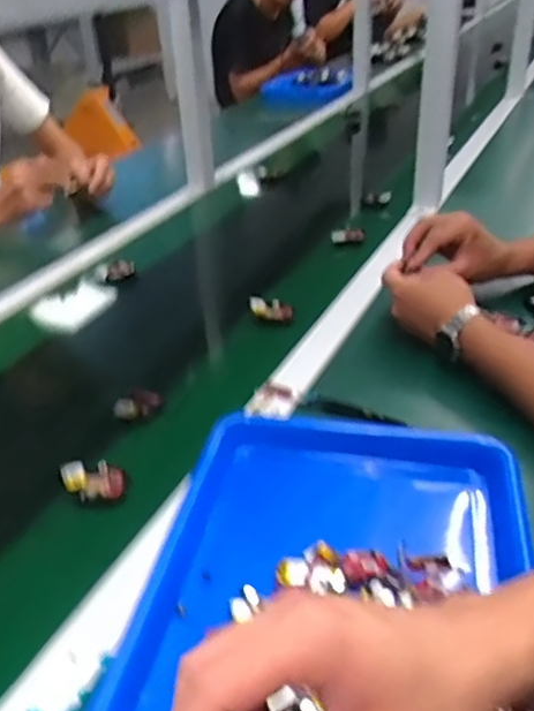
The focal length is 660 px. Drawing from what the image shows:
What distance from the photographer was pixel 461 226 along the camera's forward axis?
2.524ft

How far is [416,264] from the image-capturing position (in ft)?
2.593

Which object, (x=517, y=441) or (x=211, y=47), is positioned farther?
(x=211, y=47)

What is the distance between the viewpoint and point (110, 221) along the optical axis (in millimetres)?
1212

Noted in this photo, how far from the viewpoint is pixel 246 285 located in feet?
4.416

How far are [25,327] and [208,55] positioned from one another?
1337 mm

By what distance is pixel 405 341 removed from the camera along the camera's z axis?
2.324 feet

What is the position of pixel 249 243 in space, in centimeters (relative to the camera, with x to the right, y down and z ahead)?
(-3.5, -21.9, 130.5)

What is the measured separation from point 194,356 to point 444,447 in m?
0.948

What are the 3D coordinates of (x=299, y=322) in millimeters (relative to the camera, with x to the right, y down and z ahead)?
(63, -66, 1316)

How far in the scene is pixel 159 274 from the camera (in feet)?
4.521

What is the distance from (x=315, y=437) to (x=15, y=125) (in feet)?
3.432

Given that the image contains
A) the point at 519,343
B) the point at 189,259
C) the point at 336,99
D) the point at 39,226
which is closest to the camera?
the point at 519,343

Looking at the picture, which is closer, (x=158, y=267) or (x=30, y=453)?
(x=158, y=267)

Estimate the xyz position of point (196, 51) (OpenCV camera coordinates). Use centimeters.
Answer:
(-12.2, -52.5, 115.4)

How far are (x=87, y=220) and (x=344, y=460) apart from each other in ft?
2.659

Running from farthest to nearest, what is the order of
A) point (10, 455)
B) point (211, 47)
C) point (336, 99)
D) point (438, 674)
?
point (211, 47) → point (336, 99) → point (10, 455) → point (438, 674)

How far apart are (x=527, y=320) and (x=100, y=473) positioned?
0.489 metres

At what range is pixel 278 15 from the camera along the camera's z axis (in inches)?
92.96

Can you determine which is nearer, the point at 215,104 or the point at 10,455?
the point at 10,455

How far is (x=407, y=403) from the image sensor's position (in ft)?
2.299

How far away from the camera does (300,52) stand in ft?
6.991

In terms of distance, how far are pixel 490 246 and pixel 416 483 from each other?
1.075 ft
